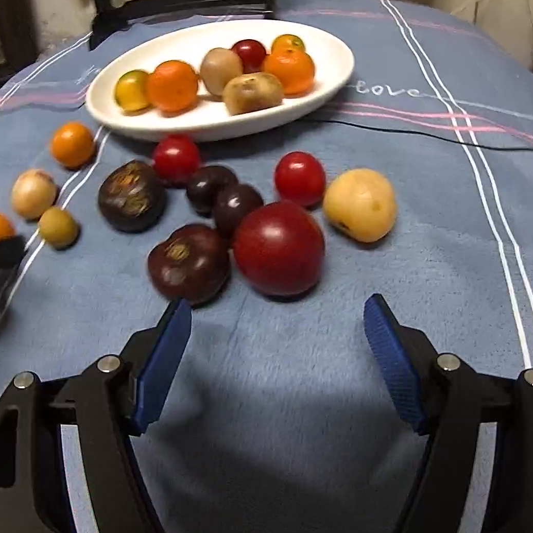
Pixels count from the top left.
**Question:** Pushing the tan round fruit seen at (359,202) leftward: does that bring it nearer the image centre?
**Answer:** yes

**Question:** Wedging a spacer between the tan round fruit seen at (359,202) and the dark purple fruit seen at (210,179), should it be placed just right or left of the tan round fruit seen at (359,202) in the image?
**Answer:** left

